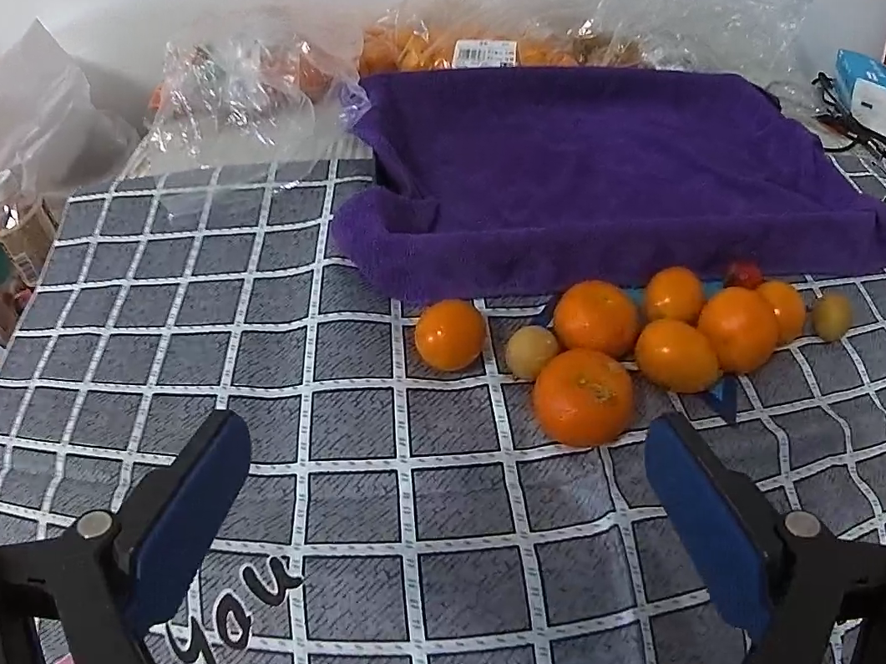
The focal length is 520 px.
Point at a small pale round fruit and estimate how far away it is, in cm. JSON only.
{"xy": [532, 344], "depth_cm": 21.8}
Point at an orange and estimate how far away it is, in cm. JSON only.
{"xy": [583, 389], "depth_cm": 18.8}
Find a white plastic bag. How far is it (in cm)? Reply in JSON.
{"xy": [31, 118], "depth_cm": 37.0}
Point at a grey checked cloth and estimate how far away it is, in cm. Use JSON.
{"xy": [499, 605], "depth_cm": 15.3}
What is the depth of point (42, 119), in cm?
37.9
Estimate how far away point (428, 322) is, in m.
0.223
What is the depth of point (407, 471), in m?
0.195
